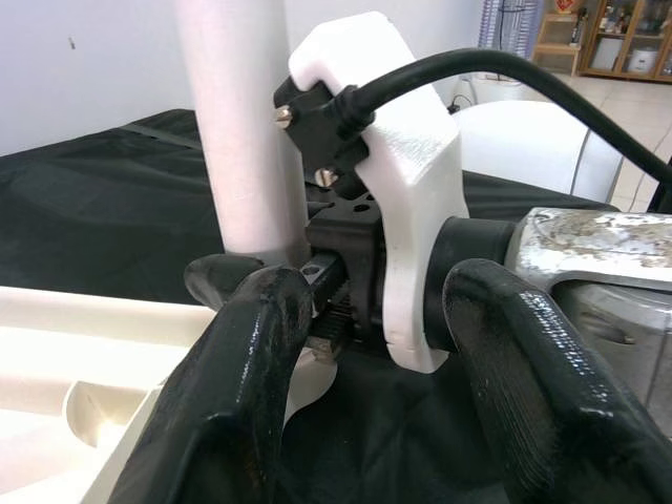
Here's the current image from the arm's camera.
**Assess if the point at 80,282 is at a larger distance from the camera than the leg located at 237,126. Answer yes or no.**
Yes.

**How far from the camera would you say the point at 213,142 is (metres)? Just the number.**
0.151

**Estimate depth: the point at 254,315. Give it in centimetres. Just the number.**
7.0

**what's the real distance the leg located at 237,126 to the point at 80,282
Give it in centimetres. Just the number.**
18.7

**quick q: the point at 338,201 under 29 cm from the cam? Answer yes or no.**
Yes.

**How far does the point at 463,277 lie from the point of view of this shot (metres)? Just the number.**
0.094

